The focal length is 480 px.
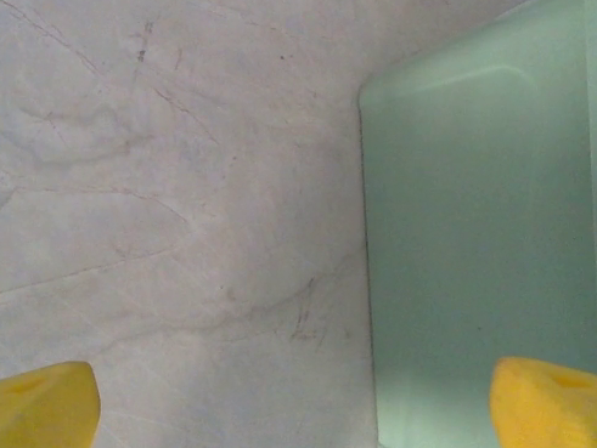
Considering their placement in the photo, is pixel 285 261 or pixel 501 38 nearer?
pixel 501 38

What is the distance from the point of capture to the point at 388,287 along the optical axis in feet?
1.13

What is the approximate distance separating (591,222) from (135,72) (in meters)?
0.25

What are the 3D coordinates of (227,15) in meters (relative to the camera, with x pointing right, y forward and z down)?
(-0.046, 0.307, -0.138)

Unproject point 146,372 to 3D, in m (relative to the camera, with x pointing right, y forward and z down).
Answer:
(-0.089, 0.281, 0.087)

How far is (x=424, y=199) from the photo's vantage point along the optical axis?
1.004ft

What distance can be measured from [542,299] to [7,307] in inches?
10.55

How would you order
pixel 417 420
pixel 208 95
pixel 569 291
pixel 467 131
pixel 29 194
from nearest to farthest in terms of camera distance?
pixel 569 291 → pixel 29 194 → pixel 467 131 → pixel 208 95 → pixel 417 420

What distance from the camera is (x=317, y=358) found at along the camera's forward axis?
347 mm

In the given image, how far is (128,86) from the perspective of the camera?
0.896 ft

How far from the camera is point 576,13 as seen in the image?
8.26 inches

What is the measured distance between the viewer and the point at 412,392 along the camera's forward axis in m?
0.33

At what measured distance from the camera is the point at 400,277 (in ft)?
1.09

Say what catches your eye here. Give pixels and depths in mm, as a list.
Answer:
- beige countertop (125, 156): 273 mm
- bin (490, 251): 263 mm

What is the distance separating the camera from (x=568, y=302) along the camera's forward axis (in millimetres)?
223

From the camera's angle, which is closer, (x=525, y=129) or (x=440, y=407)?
(x=525, y=129)

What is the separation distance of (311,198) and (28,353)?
0.651 ft

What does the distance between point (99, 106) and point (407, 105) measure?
0.19 metres
